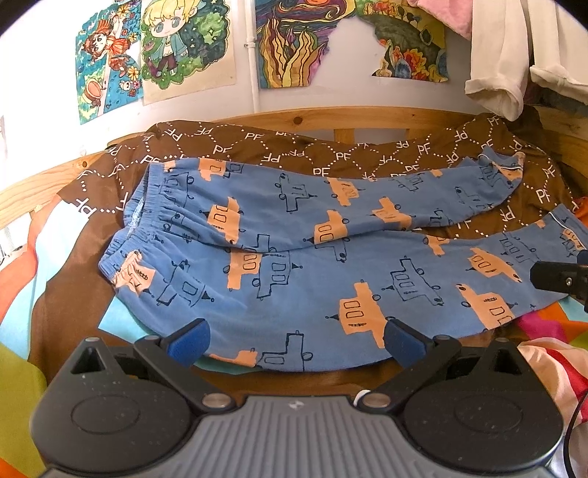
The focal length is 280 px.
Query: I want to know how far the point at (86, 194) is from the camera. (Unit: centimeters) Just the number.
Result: 25.6
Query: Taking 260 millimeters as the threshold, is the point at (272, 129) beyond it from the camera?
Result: Yes.
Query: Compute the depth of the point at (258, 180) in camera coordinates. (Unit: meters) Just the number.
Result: 0.417
